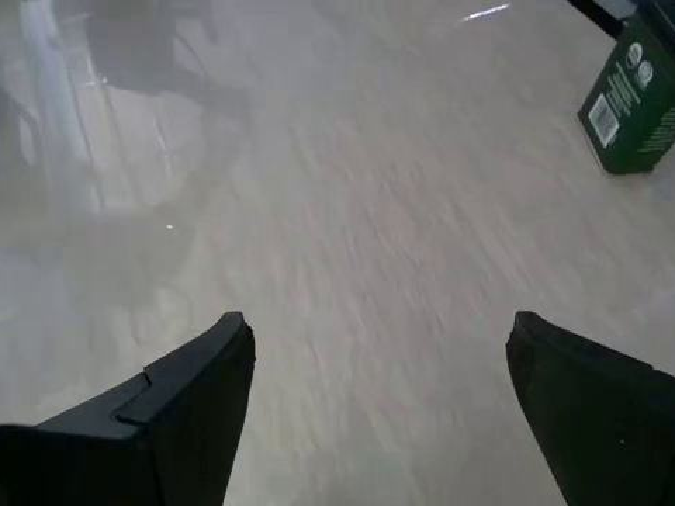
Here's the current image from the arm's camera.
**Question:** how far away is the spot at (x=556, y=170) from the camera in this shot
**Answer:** About 28.5 centimeters

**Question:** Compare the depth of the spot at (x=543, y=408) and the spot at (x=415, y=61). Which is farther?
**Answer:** The spot at (x=415, y=61)

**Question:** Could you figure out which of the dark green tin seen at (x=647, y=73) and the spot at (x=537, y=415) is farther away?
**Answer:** The dark green tin seen at (x=647, y=73)

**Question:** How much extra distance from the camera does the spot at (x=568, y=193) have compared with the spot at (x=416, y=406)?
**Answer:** About 6.3 centimeters

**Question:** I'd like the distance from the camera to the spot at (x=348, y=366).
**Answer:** About 22.3 centimeters

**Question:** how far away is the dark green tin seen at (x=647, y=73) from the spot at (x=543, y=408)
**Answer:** About 23.0 centimeters

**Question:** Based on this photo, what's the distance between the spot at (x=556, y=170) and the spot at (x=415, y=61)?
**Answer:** About 13.3 centimeters

